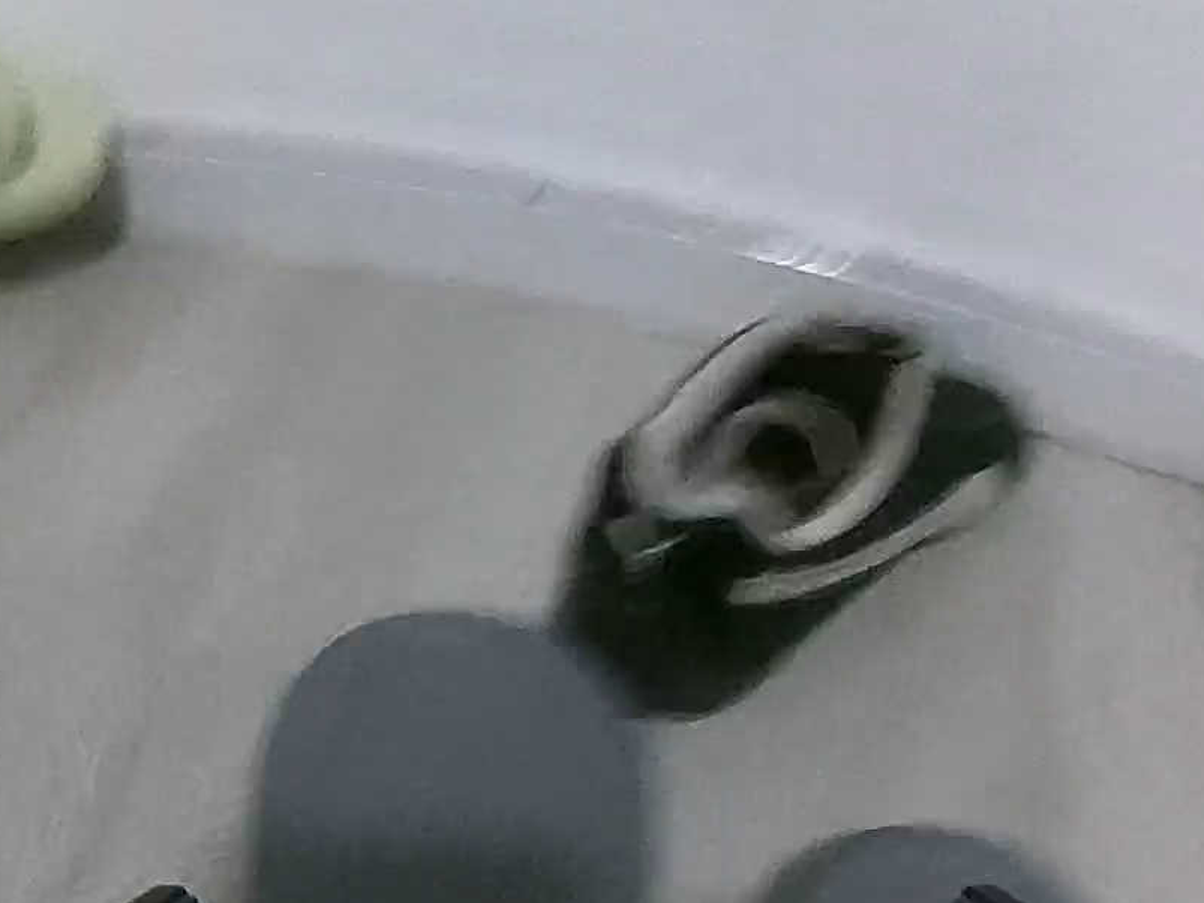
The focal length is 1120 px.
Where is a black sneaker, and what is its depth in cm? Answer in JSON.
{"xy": [805, 453], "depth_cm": 34.6}
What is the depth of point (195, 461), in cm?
40.9
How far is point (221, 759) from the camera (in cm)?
31.7
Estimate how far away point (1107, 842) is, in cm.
34.5
